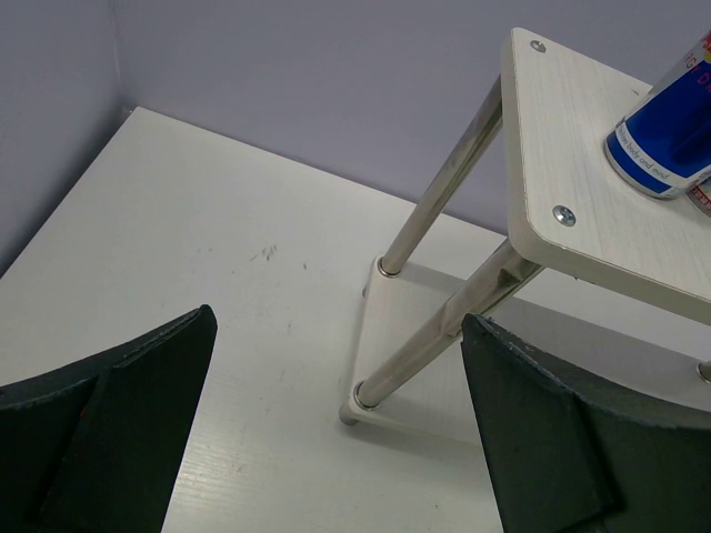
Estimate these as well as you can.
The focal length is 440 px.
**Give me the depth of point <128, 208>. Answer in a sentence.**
Point <128, 208> sits about 20.7 inches away.

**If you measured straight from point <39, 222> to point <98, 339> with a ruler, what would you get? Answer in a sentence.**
I get 6.8 inches.

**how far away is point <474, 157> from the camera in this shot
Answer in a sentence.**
The camera is 14.1 inches from point <474, 157>.

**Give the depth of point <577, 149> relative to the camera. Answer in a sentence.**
It's about 9.4 inches away.

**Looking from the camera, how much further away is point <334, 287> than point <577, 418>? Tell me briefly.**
Roughly 19.0 inches.

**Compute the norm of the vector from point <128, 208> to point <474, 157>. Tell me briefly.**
Roughly 16.1 inches.

